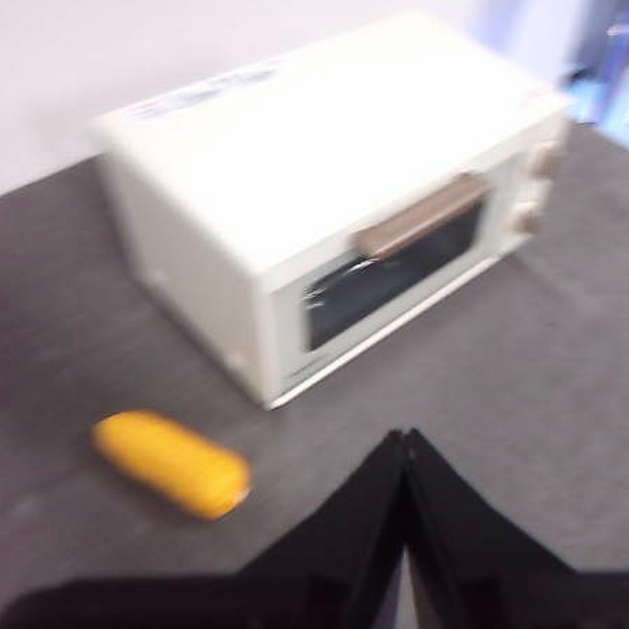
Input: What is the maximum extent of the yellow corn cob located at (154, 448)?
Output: About 13.6 centimeters.
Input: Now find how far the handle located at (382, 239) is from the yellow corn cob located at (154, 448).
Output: Somewhere around 24.3 centimeters.
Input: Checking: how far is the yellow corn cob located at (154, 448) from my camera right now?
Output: I'd estimate 50.2 centimeters.
